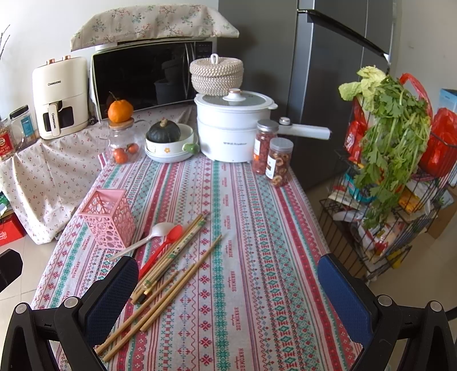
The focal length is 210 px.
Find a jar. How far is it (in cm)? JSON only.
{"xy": [278, 160], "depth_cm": 51.4}
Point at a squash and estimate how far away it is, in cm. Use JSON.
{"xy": [164, 131], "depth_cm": 59.1}
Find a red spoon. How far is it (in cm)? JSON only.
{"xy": [175, 233], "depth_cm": 41.5}
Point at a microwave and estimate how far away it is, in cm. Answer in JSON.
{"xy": [148, 74], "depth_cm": 63.4}
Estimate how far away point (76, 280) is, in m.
0.302
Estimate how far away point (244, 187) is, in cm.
55.8
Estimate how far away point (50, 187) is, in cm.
63.1
